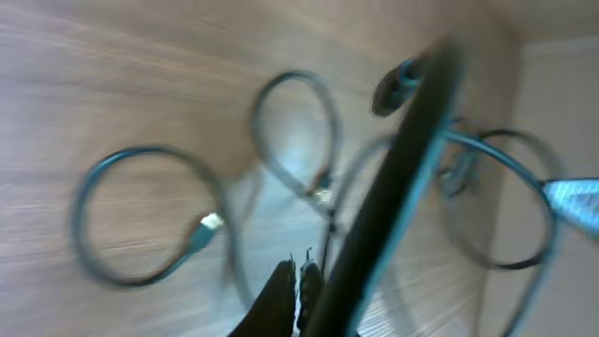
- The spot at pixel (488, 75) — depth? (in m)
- 0.596 metres
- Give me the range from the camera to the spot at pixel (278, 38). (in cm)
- 27.6 centimetres
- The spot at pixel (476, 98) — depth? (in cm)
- 57.6 centimetres
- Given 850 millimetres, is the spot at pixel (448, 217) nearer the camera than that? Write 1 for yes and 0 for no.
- 1
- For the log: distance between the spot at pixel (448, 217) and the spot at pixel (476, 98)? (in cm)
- 23.3 centimetres
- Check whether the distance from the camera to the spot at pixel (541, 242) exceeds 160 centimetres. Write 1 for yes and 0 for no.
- 0
